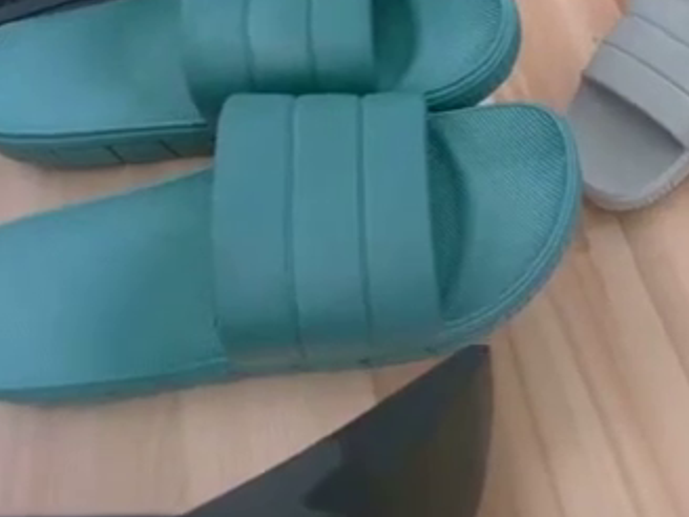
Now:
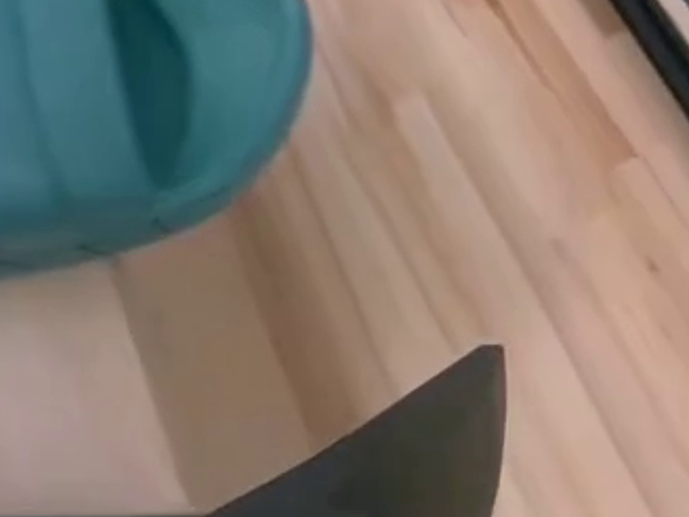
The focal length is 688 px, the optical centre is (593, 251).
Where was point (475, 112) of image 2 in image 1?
[666, 248]
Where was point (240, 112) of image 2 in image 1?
[514, 253]
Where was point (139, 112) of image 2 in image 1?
[435, 246]
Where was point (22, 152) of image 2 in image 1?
[345, 276]
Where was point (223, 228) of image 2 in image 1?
hidden
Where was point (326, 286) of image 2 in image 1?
[508, 400]
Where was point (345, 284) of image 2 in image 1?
[526, 401]
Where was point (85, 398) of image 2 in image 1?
hidden
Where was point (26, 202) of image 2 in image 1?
[337, 320]
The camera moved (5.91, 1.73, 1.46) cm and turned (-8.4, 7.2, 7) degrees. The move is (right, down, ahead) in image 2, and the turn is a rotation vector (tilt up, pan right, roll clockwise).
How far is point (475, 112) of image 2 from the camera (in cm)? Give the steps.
Same point in image 1: (666, 248)
Lens distortion: small
Without the rotation = (666, 248) rotated by (8.4, -7.2, -7) degrees = (573, 143)
Disparity in x = 573 - 475 = 98 px
Pixels from centre = 573 - 593 = -20 px
Depth = (focal length · move right - pixels from centre · move ahead) / disparity = (688 · 5.91 - (-20) · 1.46) / 98 = (4066.08 - (-29.2)) / 98 = 4095.28 / 98 = 41.8 cm
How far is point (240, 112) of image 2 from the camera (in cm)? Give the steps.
Same point in image 1: (514, 253)
Lens distortion: small
Without the rotation = (514, 253) rotated by (8.4, -7.2, -7) degrees = (418, 166)
Disparity in x = 418 - 240 = 178 px
Pixels from centre = 418 - 593 = -175 px
Depth = (focal length · move right - pixels from centre · move ahead) / disparity = (688 · 5.91 - (-175) · 1.46) / 178 = (4066.08 - (-255.5)) / 178 = 4321.58 / 178 = 24.3 cm
